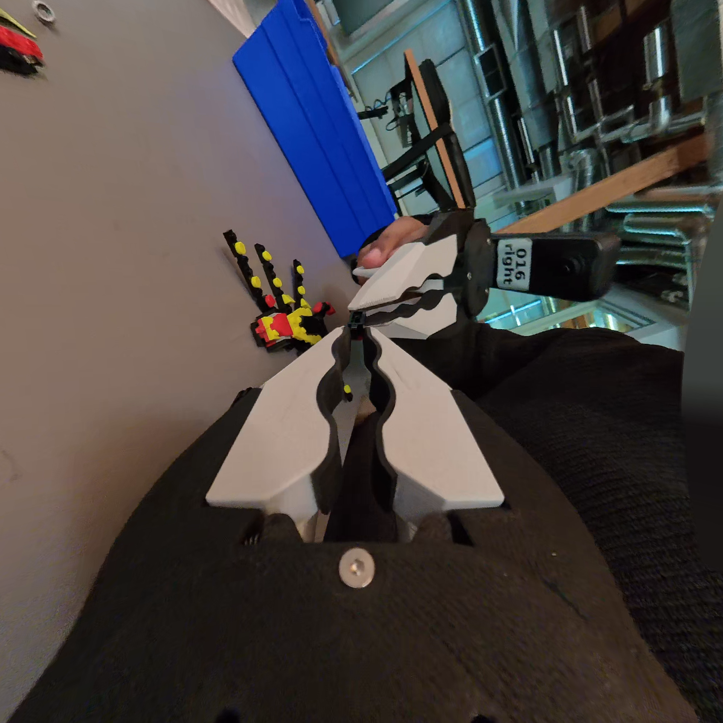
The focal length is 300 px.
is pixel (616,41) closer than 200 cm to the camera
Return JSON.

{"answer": false}

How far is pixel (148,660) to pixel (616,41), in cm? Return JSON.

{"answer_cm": 487.1}

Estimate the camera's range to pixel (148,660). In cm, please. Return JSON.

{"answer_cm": 4.1}

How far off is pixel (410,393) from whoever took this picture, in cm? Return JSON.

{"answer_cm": 9.4}

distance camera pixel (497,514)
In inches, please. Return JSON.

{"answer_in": 2.5}

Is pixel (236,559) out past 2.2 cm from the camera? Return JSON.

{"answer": true}

